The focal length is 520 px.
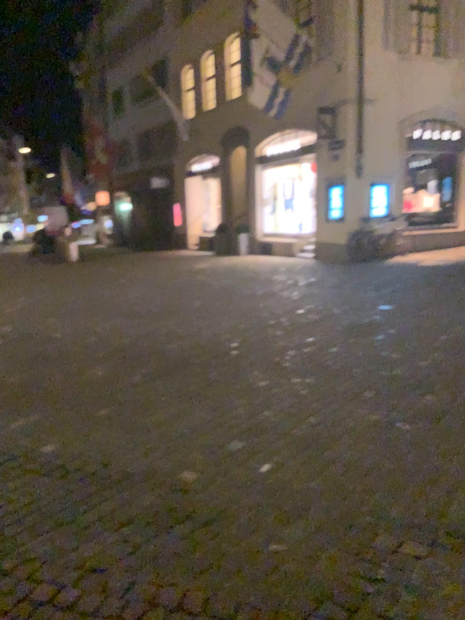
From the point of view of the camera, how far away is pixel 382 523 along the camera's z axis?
2.50 meters

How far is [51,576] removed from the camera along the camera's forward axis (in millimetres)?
2234

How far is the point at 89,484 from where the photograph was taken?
296 centimetres

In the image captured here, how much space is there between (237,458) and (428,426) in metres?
1.34

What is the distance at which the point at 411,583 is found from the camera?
2.10 metres

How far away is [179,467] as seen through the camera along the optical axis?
3.11 meters

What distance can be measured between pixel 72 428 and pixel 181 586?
186cm

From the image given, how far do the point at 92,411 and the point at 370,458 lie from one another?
6.86 feet

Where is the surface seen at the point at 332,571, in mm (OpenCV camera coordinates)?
(419, 1122, 2189)

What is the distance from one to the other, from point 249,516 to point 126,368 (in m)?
2.66

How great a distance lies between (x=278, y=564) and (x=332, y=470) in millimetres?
864

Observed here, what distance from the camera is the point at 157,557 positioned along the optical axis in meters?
2.32

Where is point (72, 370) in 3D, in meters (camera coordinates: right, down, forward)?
(-1.51, 0.64, 4.98)

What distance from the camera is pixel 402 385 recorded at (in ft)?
14.0

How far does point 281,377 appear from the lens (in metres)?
4.54

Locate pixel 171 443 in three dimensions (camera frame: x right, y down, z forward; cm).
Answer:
(-39, 92, 342)

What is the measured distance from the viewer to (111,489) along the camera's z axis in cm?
290
